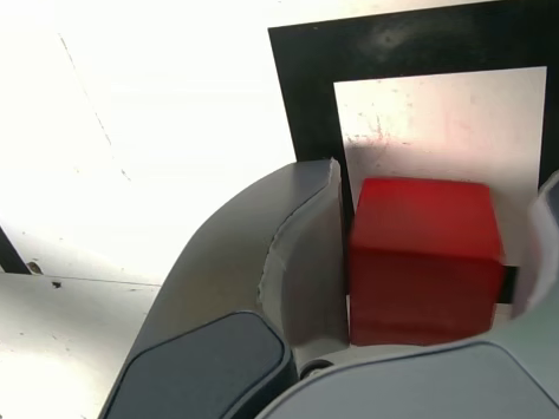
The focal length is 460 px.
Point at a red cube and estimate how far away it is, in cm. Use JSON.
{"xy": [426, 250], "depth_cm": 11.7}
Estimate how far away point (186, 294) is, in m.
0.081
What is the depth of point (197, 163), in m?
0.176
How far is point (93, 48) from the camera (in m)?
0.160
